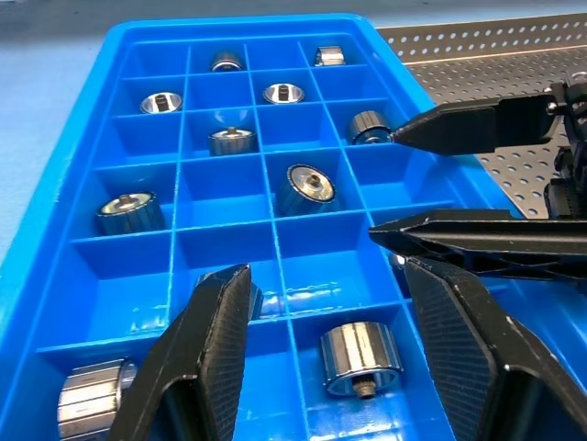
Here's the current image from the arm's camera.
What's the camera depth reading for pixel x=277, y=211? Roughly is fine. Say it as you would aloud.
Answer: twenty-three centimetres
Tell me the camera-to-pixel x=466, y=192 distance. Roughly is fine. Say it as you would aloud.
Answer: nineteen centimetres
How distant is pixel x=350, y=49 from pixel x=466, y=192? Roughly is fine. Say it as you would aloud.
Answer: twenty-one centimetres
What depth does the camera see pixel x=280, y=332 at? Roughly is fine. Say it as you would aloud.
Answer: sixteen centimetres
